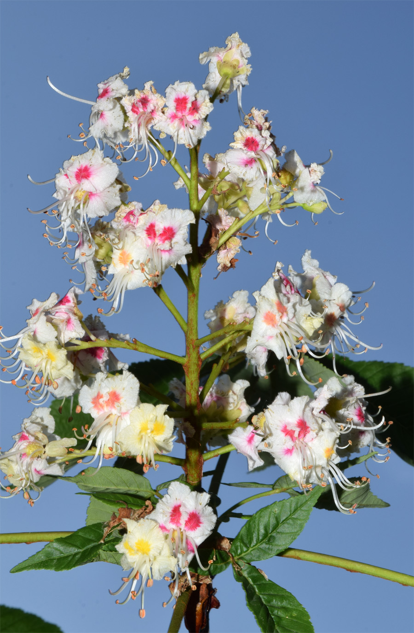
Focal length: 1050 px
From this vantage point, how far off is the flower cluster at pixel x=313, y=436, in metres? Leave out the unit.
0.396

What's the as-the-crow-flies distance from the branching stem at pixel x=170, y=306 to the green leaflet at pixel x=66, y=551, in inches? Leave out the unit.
4.0

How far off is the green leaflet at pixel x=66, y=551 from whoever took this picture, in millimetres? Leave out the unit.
393

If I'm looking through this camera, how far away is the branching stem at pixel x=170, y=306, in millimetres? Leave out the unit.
417

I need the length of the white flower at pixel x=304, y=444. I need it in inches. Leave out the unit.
2.0

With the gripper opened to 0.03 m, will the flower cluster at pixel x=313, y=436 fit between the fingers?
no

